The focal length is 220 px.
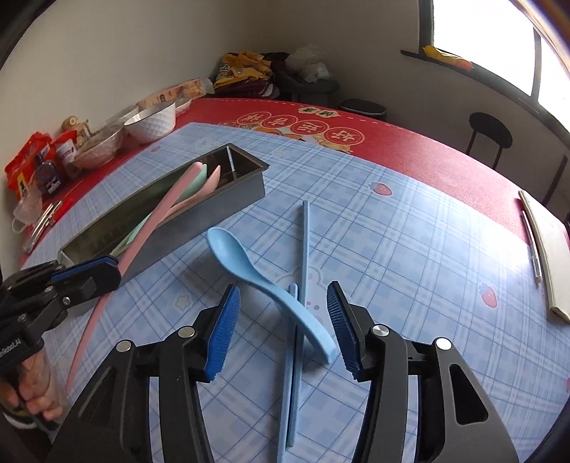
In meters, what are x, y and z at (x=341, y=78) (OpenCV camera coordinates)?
(0.325, -0.853, 0.922)

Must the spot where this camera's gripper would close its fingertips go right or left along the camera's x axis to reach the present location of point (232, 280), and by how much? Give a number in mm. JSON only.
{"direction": "left", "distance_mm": 43}

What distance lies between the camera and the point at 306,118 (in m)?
0.42

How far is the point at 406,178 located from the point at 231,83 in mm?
787

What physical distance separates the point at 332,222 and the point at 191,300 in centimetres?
15.4

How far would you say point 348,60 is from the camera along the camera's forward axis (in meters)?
0.82

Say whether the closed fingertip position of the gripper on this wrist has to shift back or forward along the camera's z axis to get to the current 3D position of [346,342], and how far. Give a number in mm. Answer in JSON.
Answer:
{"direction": "back", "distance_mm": 47}

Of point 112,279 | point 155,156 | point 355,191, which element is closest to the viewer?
point 112,279

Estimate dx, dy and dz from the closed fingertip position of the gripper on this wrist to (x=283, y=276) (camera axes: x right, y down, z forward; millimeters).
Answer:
(1, -3, 55)

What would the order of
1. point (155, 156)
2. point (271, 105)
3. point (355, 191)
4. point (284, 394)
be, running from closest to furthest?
1. point (284, 394)
2. point (355, 191)
3. point (155, 156)
4. point (271, 105)

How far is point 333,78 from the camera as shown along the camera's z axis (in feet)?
3.09

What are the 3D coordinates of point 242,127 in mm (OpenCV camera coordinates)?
(-81, -228, 412)

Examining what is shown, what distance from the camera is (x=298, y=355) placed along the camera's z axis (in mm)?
139

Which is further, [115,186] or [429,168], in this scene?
[115,186]

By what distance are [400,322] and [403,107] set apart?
112.8cm

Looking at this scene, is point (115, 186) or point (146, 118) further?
point (146, 118)

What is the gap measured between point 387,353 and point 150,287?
0.676 feet

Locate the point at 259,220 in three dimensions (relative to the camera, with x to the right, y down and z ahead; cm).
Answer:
(-2.2, -1.8, 23.0)

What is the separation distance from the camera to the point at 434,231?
20.0 centimetres

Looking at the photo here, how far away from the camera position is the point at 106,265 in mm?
96

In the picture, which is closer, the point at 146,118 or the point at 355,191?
the point at 355,191

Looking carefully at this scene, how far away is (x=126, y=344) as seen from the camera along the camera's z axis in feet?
0.21

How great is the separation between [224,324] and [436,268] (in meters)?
0.19

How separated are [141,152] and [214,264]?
16.10 inches

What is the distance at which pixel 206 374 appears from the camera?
0.06 meters

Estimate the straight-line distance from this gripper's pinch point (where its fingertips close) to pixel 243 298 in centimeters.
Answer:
5.7

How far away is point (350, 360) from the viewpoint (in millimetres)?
72
